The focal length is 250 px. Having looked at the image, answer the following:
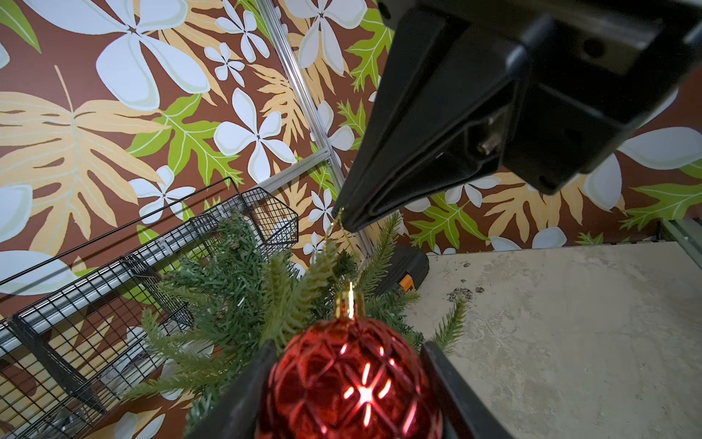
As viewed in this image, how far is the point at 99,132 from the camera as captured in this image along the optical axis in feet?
1.296

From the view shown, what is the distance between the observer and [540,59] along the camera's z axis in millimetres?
73

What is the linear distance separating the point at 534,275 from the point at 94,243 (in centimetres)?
81.1

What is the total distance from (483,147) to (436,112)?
0.036 meters

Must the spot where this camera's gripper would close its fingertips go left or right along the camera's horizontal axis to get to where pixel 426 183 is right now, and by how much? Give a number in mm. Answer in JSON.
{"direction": "right", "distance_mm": 37}

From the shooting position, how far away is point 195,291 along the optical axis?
0.168 metres

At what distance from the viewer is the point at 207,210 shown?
0.480 meters

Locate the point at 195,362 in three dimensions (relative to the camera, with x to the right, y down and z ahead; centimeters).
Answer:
(-12.1, 10.7, 19.3)

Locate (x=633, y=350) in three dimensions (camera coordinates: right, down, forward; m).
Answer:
(0.409, 0.179, 0.353)

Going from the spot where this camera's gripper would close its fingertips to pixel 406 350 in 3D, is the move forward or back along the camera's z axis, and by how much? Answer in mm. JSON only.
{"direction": "back", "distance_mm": 21}

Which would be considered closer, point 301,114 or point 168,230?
point 168,230

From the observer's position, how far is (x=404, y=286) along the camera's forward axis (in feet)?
1.977

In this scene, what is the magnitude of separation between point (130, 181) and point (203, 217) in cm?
12.2

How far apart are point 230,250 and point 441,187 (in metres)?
0.150

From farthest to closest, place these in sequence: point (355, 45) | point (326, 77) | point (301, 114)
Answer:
point (301, 114)
point (326, 77)
point (355, 45)

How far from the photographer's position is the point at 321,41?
68.1 centimetres

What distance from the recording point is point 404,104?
9.0cm

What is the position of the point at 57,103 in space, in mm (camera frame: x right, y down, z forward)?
(-431, -157, 363)

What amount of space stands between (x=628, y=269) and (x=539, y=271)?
13.2cm

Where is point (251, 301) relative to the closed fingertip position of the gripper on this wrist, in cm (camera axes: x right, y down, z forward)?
(-7.5, 1.0, 9.3)

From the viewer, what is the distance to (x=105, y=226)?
0.388 meters

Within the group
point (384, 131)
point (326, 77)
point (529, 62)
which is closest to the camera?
point (529, 62)

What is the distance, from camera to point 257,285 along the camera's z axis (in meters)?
0.190

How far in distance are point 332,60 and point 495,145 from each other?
71.0 cm

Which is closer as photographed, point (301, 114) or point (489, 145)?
point (489, 145)

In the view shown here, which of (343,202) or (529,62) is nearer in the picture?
(529,62)

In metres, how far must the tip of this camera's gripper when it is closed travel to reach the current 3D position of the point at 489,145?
0.098
